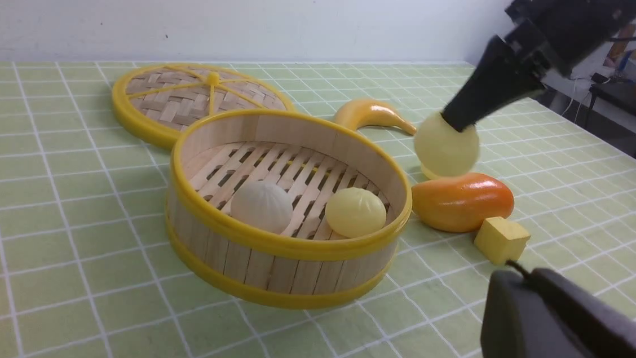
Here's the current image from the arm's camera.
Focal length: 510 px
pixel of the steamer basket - <275, 246>
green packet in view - No.
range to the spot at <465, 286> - 47 cm.
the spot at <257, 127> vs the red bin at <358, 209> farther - No red bin in this image.
